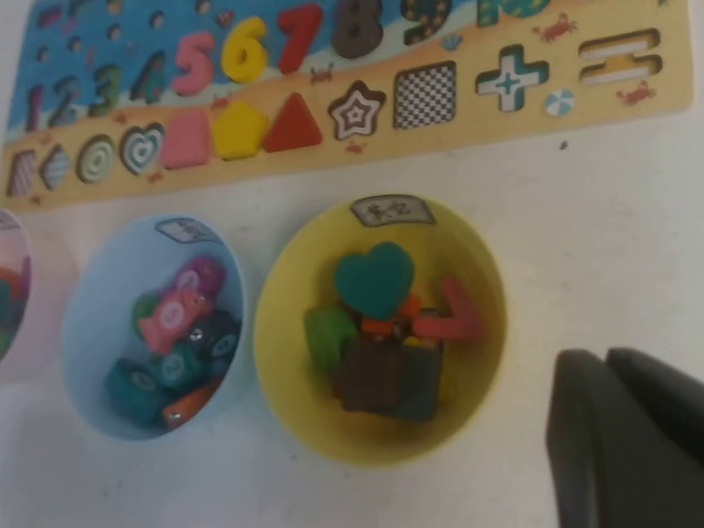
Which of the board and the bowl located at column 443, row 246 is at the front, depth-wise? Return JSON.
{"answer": "bowl"}

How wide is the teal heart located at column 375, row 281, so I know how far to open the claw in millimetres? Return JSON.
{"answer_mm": 38}

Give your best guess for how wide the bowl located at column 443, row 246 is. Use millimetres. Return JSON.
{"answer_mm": 121}

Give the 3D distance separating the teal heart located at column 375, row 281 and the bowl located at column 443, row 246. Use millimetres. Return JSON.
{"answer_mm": 42}

